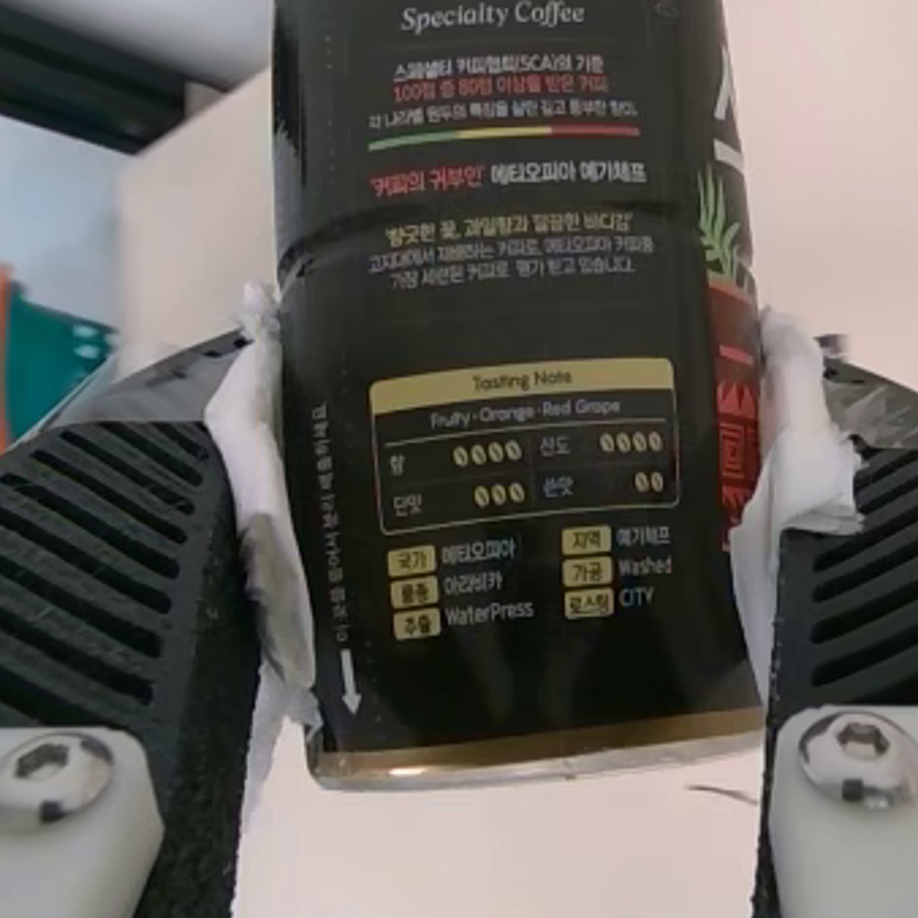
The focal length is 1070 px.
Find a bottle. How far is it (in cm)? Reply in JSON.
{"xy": [514, 248], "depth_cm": 10.6}
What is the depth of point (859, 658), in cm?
7.9
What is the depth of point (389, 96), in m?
0.108
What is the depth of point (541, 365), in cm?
10.4
